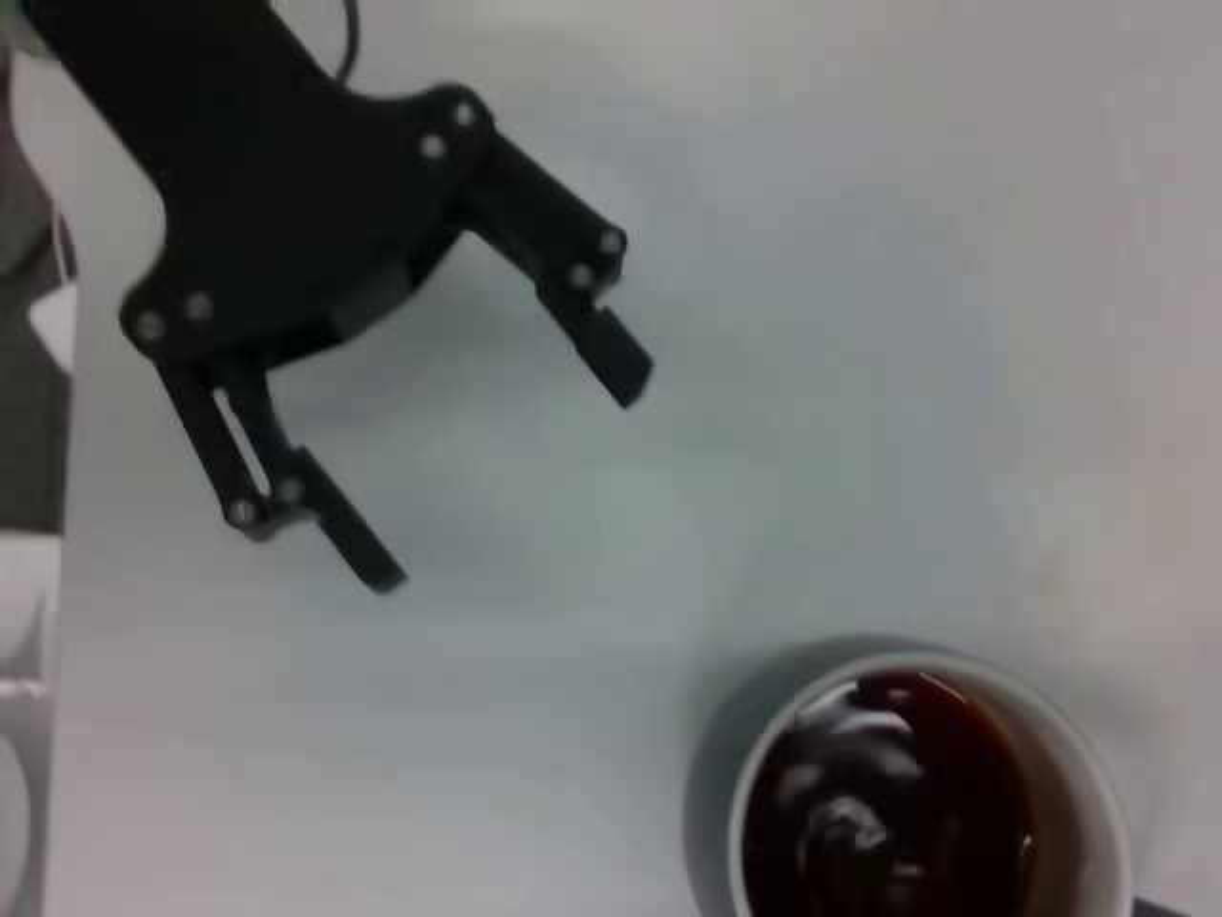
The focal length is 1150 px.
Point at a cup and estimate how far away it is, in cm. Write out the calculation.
Location: (764, 767)
Edge pixels: (736, 784), (1104, 784)
Size in the image = 1104 - 736 = 368 px
Actual size ≈ 9.2 cm
Distance from the camera = focal length × actual size / size in the image = 1150 × 9.2 / 368 = 28.8 cm
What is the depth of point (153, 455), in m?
0.334
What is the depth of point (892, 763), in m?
0.303
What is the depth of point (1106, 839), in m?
0.287
